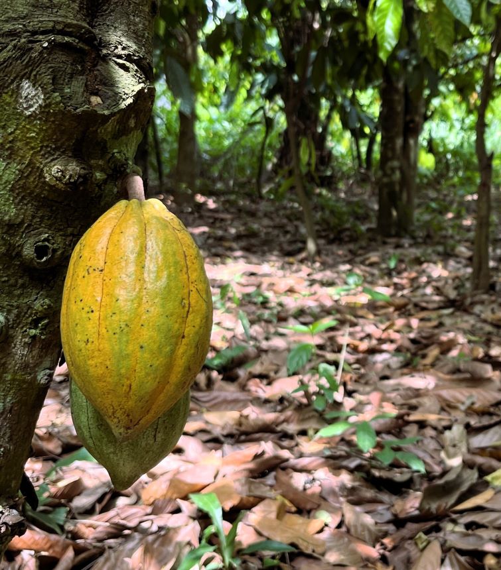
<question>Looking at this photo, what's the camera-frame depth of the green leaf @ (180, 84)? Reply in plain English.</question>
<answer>Measured from the camera, the green leaf @ (180, 84) is 124.3 inches away.</answer>
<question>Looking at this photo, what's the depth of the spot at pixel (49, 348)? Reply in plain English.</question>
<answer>Measured from the camera, the spot at pixel (49, 348) is 69.3 inches away.</answer>
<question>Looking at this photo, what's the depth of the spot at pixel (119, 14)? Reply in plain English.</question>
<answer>Measured from the camera, the spot at pixel (119, 14) is 70.5 inches away.</answer>
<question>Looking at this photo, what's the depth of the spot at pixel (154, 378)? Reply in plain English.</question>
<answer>Measured from the camera, the spot at pixel (154, 378) is 66.3 inches away.</answer>
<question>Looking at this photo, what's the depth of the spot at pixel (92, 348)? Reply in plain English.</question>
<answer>Measured from the camera, the spot at pixel (92, 348) is 65.9 inches away.</answer>
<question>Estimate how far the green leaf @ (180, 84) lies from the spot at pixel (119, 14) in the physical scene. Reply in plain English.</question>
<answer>The distance separating the spot at pixel (119, 14) and the green leaf @ (180, 84) is roughly 54.2 inches.</answer>
